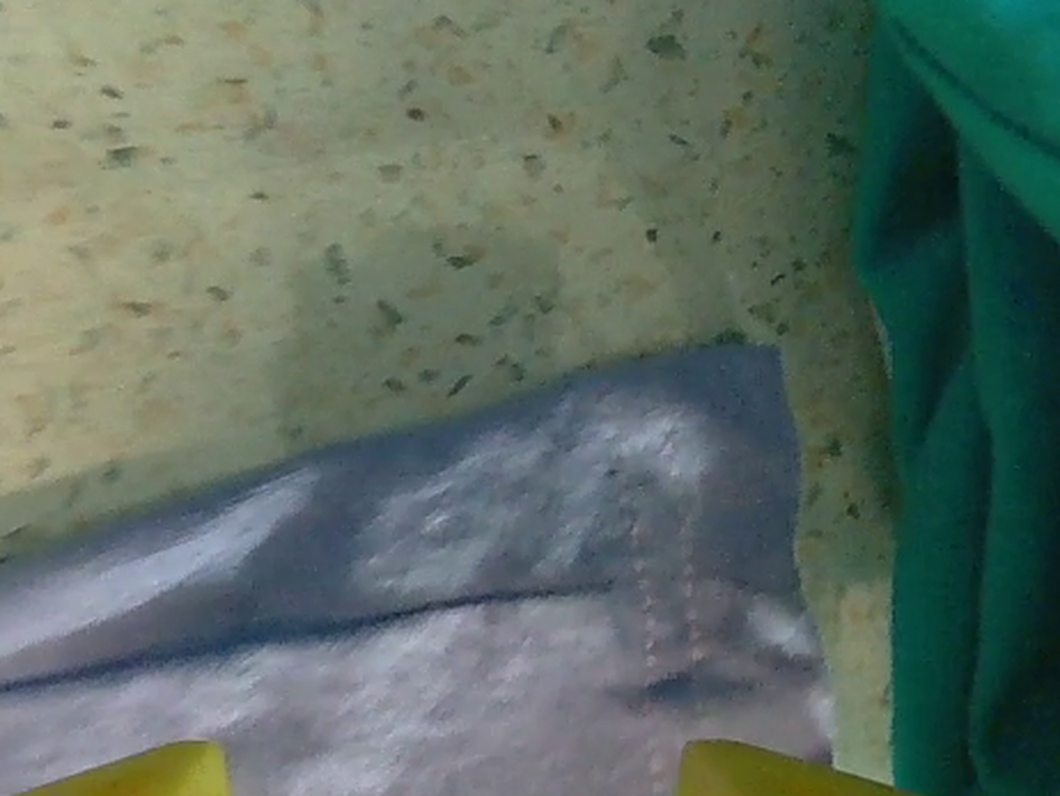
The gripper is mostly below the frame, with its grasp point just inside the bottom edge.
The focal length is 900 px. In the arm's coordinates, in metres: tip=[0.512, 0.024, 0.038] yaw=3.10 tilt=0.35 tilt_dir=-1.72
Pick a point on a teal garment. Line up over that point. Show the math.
Teal garment: pixel (1010, 352)
Spot straight below the gripper: (445, 709)
Gap right in the picture ≈ 0.052 m
Gap up in the picture ≈ 0.044 m
Picture right, in the arm's axes = (cos(yaw), sin(yaw)) = (cos(3.10), sin(3.10)) = (-0.999, 0.042)
Picture up, in the arm's axes = (-sin(yaw), cos(yaw)) = (-0.042, -0.999)
Move = gap right × picture right + gap up × picture up = 0.052 × (-0.999, 0.042) + 0.044 × (-0.042, -0.999) = (-0.054, -0.042) m
New position = tip + move = (0.512, 0.024) + (-0.054, -0.042) = (0.458, -0.018) m
Length of the move = √((-0.054)² + (-0.042)²) = 0.068 m
Lined up before the move (within 0.02 m)? 0.068 ≥ 0.02, so no
